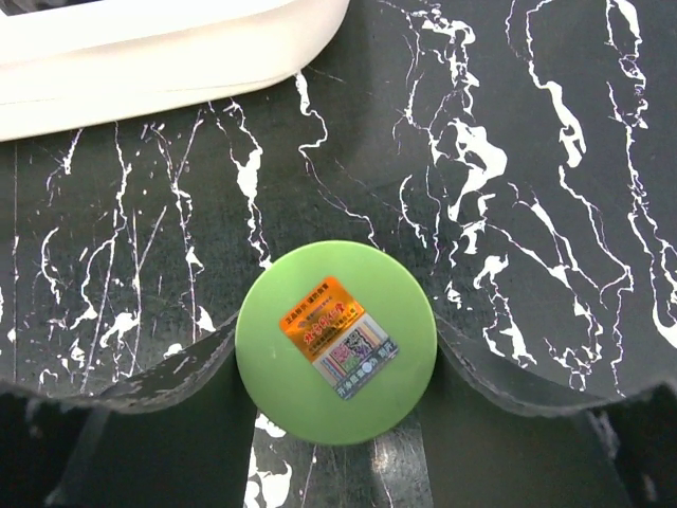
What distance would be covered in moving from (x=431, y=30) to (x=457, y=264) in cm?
14.0

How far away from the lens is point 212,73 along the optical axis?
0.634 ft

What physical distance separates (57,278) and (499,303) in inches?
8.88

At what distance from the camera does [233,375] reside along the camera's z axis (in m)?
0.102

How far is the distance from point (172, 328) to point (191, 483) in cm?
14.4

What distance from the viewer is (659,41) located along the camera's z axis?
24.0 centimetres

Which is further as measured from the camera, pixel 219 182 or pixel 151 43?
pixel 219 182

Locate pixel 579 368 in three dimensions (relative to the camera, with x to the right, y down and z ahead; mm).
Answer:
(116, 54, 201)

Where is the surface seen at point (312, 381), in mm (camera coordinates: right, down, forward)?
(-7, 30, 100)

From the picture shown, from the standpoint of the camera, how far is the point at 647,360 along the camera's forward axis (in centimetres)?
20.2

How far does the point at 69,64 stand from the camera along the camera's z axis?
161 mm

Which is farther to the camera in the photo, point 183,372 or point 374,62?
point 374,62

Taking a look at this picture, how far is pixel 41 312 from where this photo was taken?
207 mm

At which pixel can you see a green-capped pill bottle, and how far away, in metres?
(336, 355), 0.100 metres

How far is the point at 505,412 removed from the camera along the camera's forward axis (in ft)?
0.215

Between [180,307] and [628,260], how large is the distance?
0.757 ft

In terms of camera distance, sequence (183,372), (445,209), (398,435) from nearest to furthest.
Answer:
1. (183,372)
2. (398,435)
3. (445,209)

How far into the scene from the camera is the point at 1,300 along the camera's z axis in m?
0.208
